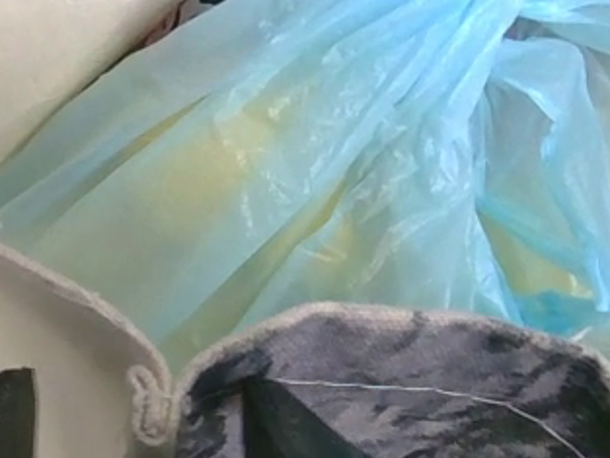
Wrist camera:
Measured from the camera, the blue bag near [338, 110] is 223 millimeters away.
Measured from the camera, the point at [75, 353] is 136 millimeters away.
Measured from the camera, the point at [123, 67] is 223 millimeters away.
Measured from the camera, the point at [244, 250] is 210 millimeters away.
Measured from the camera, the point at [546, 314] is 261 millimeters away.
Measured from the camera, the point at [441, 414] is 162 millimeters away.
